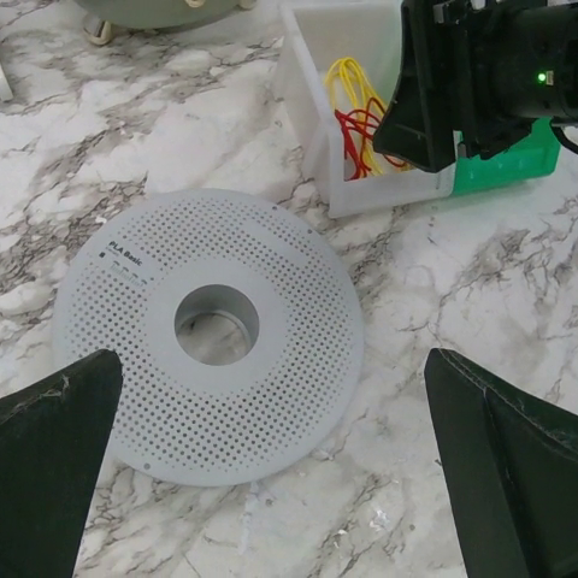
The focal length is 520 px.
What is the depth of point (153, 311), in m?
0.330
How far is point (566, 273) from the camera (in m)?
0.505
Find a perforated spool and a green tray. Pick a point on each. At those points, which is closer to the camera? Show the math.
Perforated spool: pixel (219, 424), depth ≈ 31.5 cm
Green tray: pixel (528, 161), depth ≈ 49.0 cm
Compare the depths: 31.5 < 49.0
Closer: perforated spool
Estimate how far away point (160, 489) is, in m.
0.356
